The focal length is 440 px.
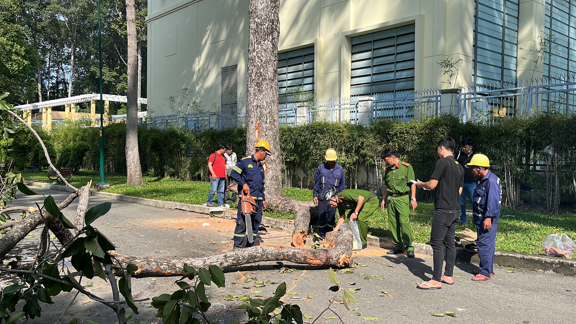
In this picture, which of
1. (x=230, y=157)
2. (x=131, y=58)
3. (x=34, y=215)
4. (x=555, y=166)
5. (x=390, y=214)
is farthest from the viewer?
(x=131, y=58)

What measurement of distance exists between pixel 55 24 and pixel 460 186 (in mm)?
64123

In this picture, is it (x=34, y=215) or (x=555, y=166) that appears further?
(x=555, y=166)

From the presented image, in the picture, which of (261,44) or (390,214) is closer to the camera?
(390,214)

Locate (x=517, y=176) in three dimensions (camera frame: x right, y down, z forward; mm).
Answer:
(5755, 376, 11117)

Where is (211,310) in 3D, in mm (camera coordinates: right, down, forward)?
(-835, 1617, 4840)

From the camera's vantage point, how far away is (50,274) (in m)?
2.51

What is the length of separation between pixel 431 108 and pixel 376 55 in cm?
498

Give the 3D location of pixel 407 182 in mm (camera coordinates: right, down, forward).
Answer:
(2087, 362, 7746)

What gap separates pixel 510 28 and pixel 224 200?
13612 millimetres

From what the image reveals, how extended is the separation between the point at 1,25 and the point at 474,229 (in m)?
32.0

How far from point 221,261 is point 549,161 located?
864cm

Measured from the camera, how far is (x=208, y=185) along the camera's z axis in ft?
58.9

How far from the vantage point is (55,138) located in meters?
31.1

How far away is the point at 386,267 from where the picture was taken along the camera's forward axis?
6902 mm

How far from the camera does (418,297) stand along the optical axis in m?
5.44

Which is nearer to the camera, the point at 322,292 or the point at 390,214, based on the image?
the point at 322,292

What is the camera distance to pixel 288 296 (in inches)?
210

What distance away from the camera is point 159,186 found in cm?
1808

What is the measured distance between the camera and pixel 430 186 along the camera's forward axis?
6.12 m

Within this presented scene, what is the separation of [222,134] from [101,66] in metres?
6.56

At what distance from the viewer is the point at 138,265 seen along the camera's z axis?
563 cm

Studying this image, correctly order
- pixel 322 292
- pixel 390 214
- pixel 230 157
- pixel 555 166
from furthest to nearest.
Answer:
1. pixel 230 157
2. pixel 555 166
3. pixel 390 214
4. pixel 322 292
